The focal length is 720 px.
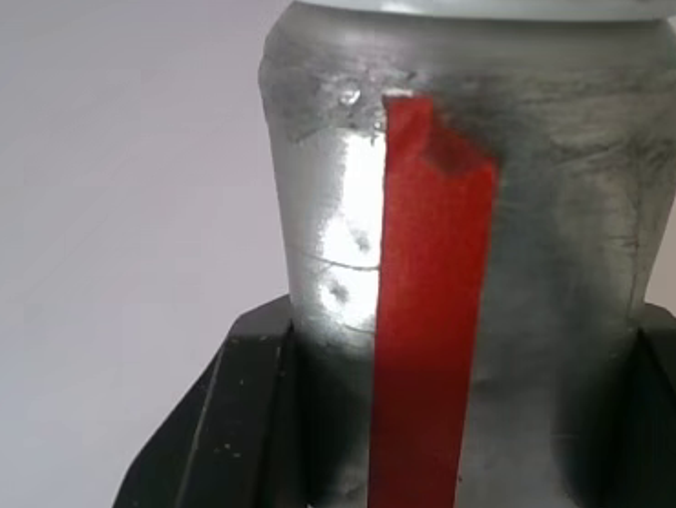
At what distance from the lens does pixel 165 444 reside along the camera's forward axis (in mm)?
69

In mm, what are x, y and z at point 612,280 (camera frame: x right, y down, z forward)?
(27, 3, 68)

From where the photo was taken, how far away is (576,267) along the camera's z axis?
6.5 centimetres

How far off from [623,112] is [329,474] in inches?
2.05

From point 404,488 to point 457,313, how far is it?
23 mm

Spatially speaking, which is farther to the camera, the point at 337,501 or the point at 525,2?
the point at 337,501

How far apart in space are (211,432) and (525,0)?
0.155 feet

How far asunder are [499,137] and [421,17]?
0.01m

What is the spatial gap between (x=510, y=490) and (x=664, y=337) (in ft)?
0.08

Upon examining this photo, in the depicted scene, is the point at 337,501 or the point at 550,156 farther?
the point at 337,501

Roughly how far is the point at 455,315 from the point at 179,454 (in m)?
0.03

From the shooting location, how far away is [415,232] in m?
0.06

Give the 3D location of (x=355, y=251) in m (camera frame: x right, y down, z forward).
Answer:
(0.002, 0.000, 0.068)

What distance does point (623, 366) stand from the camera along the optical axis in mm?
76

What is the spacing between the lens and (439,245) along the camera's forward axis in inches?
2.51

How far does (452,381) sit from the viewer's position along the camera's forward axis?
0.07 m

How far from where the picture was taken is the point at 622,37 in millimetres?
62

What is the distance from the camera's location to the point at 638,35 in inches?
2.47

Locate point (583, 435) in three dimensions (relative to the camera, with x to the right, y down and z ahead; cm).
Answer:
(2.7, 2.0, 7.7)

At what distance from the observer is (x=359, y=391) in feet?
0.25
